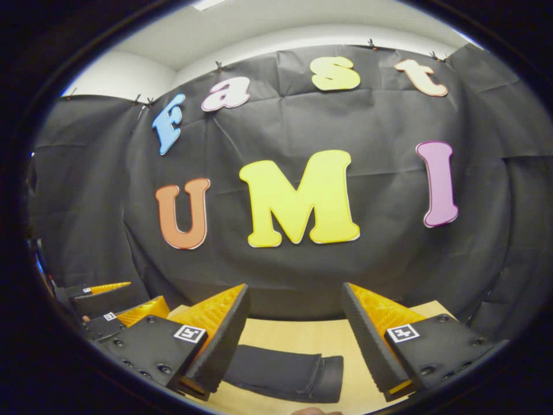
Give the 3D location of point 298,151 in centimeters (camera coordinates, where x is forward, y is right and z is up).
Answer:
(57.6, 6.9, 20.5)

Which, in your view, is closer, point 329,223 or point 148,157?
point 329,223

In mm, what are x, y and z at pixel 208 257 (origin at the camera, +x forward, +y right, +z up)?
(654, -261, -211)

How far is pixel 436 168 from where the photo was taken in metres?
0.41

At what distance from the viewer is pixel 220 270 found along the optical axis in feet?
2.10

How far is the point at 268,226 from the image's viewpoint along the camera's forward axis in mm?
593

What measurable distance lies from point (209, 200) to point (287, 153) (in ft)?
1.12

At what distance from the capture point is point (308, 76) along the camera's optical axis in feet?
1.92

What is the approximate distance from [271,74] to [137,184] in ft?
2.96

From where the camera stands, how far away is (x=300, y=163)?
1.873 feet

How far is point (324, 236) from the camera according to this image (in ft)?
1.77

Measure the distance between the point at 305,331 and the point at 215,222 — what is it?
21.32 inches

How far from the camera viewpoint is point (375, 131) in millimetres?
507

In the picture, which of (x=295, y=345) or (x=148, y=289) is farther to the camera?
(x=148, y=289)

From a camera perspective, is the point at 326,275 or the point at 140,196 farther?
the point at 140,196

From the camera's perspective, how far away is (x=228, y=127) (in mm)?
654

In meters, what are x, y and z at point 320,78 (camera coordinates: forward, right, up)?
(0.572, 0.159, 0.598)

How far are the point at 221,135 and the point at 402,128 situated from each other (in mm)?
670

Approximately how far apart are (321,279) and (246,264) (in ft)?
0.84

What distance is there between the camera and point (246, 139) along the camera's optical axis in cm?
63.2

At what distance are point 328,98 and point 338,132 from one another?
0.18m
